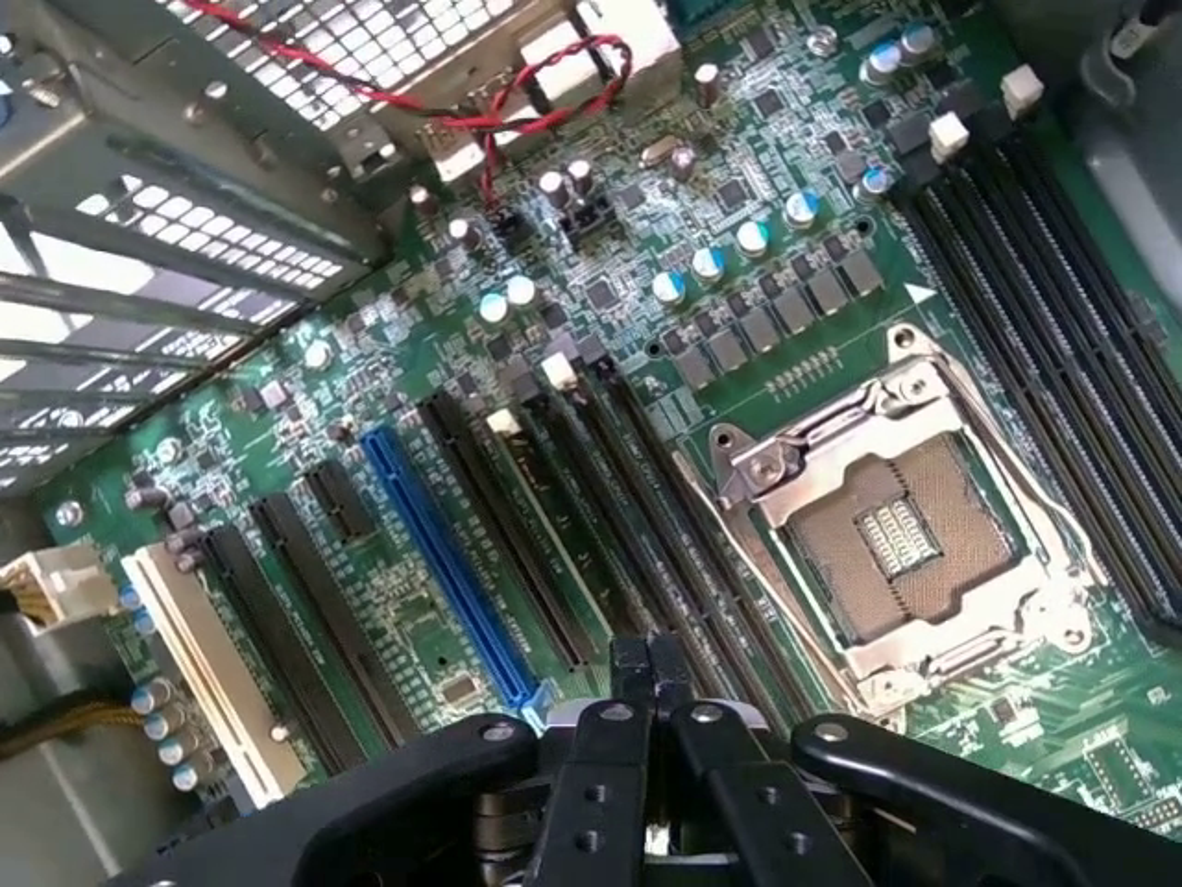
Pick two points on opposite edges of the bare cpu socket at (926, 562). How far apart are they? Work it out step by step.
Physical size ≈ 8.3 cm
Edge pixels: (837, 398), (982, 666)
Size in the image = √((982 − 837)² + (666 − 398)²) = 305 px
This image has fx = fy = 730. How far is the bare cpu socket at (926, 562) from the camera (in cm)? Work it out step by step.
Depth = focal length × physical size ÷ size in the image = 730 × 8.3 ÷ 305 = 19.9 cm
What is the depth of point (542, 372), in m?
0.209
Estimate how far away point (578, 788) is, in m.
0.087
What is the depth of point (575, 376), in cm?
19.6
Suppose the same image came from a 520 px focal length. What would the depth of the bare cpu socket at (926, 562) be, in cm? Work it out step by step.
Depth = focal length × physical size ÷ size in the image = 520 × 8.3 ÷ 305 = 14.2 cm
